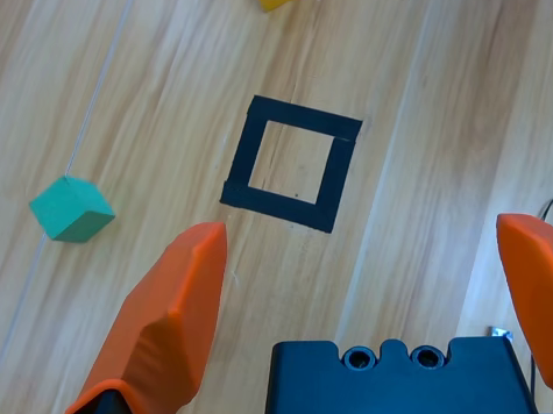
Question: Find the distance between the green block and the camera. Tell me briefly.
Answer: Along the camera's viewing axis, the green block is 0.376 metres out.

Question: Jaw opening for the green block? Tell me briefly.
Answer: In reality, the green block is 0.055 metres wide.

